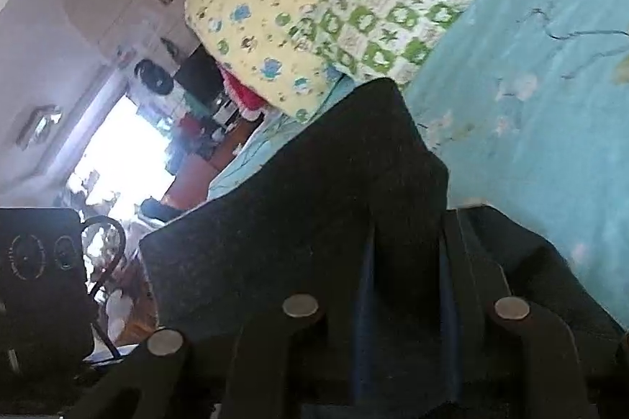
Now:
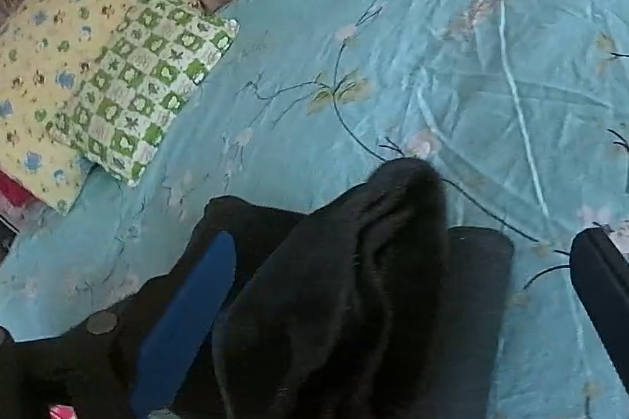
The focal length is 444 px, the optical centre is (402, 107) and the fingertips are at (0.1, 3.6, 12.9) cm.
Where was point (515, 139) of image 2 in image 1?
out of view
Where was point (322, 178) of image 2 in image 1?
[624, 197]
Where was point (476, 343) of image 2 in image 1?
out of view
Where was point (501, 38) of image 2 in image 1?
out of view
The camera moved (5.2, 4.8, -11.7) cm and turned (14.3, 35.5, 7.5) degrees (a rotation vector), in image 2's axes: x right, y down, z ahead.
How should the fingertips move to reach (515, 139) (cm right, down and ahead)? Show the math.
Match in image 1: out of view, so can't triangulate
Depth ≈ 26.5 cm
Right of the camera ≈ 6.9 cm
Down from the camera ≈ 2.0 cm
From the fingertips = (right, down, depth) - fingertips = (6.9, 2.0, 26.5) - (0.1, 3.6, 12.9) = (6.8, -1.6, 13.6) cm
Is that point where the fingertips would close? no
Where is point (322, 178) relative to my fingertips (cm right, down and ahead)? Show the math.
Match in image 1: (624, 197)
Lens distortion: noticeable, but triangulation still works here
Without the rotation = (624, 197) rotated by (-14.3, -35.5, -7.5) degrees = (353, 295)
Disparity in y = 295 - 178 = 117 px
Pixels from centre = 295 - 107 = 188 px
Depth = (focal length · move down - pixels from centre · move ahead) / disparity = (444 · 4.8 - 188 · (-11.7)) / 117 = (2131.2 - (-2199.6)) / 117 = 4330.8 / 117 = 37.0 cm
Right of the camera ≈ -6.8 cm
Down from the camera ≈ 6.1 cm
From the fingertips = (right, down, depth) - fingertips = (-6.8, 6.1, 37.0) - (0.1, 3.6, 12.9) = (-6.9, 2.5, 24.1) cm
Is that point where the fingertips would close? no
